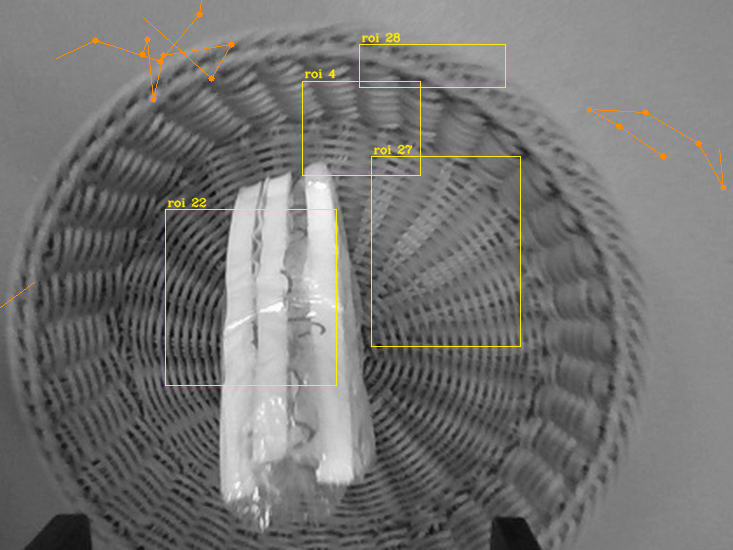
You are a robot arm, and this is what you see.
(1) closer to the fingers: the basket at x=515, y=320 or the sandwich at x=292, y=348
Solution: sandwich
